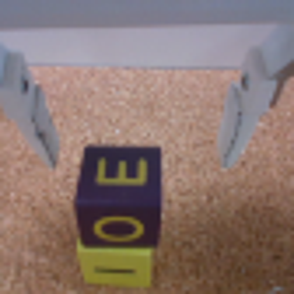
Is the dark purple block near 117,197 less than 5 cm in width?
a) No
b) Yes
b)
Which direction on screen, down or up, brings the small yellow block near 117,267 to the dark purple block near 117,197?
a) down
b) up
b)
